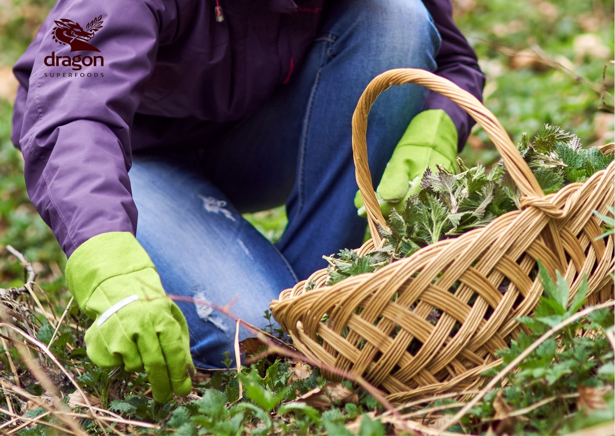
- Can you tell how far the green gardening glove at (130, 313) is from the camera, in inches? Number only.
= 39.4
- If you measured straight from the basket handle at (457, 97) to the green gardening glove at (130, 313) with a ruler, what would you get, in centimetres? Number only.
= 48.4
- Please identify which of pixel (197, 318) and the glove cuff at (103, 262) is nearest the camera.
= glove cuff at (103, 262)
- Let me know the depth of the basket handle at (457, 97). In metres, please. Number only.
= 1.010
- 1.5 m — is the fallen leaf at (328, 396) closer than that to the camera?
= yes
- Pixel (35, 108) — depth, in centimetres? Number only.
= 114.5
